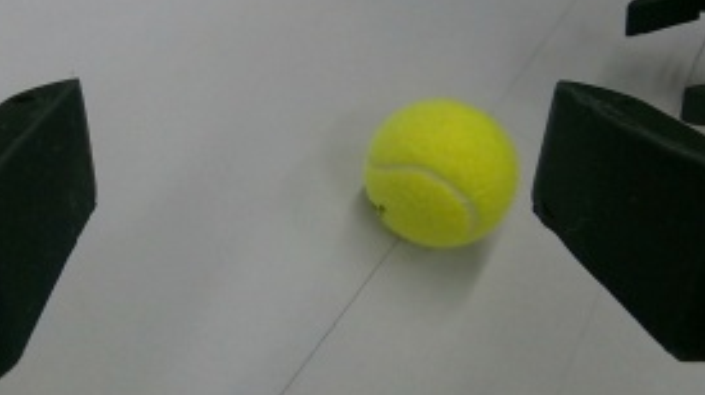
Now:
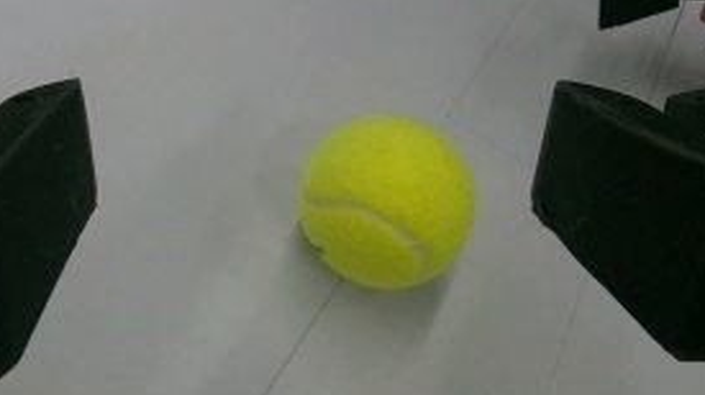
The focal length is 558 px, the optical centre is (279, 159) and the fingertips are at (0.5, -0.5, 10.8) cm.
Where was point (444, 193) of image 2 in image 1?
[493, 160]
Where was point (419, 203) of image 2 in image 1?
[472, 167]
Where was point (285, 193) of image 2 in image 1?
[347, 168]
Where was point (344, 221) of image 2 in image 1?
[407, 180]
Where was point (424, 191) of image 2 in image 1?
[476, 157]
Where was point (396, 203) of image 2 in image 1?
[452, 166]
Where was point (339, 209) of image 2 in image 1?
[403, 170]
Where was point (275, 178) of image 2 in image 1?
[336, 155]
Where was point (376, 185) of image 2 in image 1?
[436, 150]
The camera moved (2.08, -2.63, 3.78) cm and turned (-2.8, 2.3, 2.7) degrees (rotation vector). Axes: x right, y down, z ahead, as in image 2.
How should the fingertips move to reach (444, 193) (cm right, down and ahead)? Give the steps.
In image 1: (493, 160)
Lens distortion: small
Corrected for the turn = (493, 160) rotated by (2.8, -2.3, -2.7) degrees = (467, 123)
Shift in y = 123 - 193 = -70 px
Pixels from centre = 123 - 159 = -36 px
Depth = (focal length × move down - pixels from centre × move ahead) / shift = (558 × (-2.63) - (-36) × 3.78) / (-70) = (-1467.54 - (-136.08)) / (-70) = -1331.46 / (-70) = 19.0 cm
Right of the camera = (x - centre x) × depth / focal length = (444 - 279) × 19.0 / 558 = 5.6 cm
Down from the camera = (y - centre y) × depth / focal length = (193 - 159) × 19.0 / 558 = 1.2 cm
From the fingertips = (right, down, depth) - fingertips = (5.6, 1.2, 19.0) - (0.5, -0.5, 10.8) = (5.1, 1.7, 8.2) cm
Would closing now pinch that exact spot? no
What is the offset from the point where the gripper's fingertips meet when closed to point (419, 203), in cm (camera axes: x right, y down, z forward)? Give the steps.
In image 1: (472, 167)
Lens distortion: small
Corrected for the turn = (472, 167) rotated by (2.8, -2.3, -2.7) degrees = (447, 131)
Shift in y = 131 - 203 = -72 px
Pixels from centre = 131 - 159 = -28 px
Depth = (focal length × move down - pixels from centre × move ahead) / shift = (558 × (-2.63) - (-28) × 3.78) / (-72) = (-1467.54 - (-105.84)) / (-72) = -1361.7 / (-72) = 18.9 cm
Right of the camera = (x - centre x) × depth / focal length = (419 - 279) × 18.9 / 558 = 4.7 cm
Down from the camera = (y - centre y) × depth / focal length = (203 - 159) × 18.9 / 558 = 1.5 cm
From the fingertips = (right, down, depth) - fingertips = (4.7, 1.5, 18.9) - (0.5, -0.5, 10.8) = (4.2, 2.0, 8.1) cm
Would closing now pinch that exact spot? no
